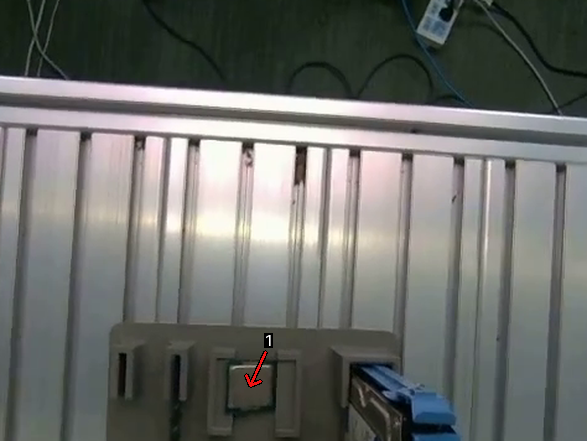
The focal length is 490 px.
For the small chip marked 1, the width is 30 mm.
